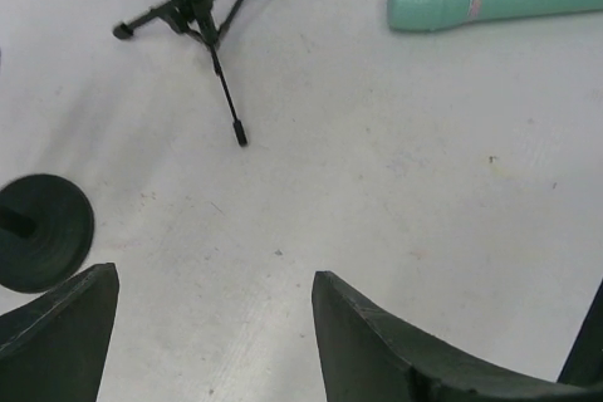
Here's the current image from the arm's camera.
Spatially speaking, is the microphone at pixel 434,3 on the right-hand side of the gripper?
yes

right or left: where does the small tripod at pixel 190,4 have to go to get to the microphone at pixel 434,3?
right

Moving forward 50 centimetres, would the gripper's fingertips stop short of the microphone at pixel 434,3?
no

